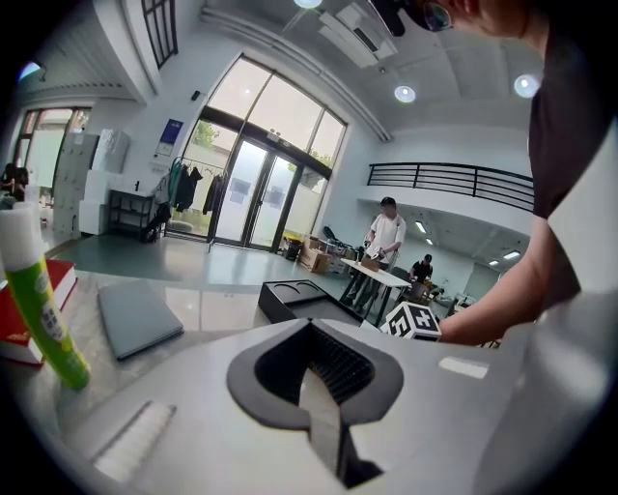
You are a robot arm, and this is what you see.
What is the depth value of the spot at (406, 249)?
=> 657.1 cm
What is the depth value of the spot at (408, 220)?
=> 468.5 cm
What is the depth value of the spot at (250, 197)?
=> 303.0 cm
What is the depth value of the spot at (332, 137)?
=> 362.7 cm
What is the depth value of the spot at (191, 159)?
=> 209.6 cm
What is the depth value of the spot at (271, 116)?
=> 261.3 cm
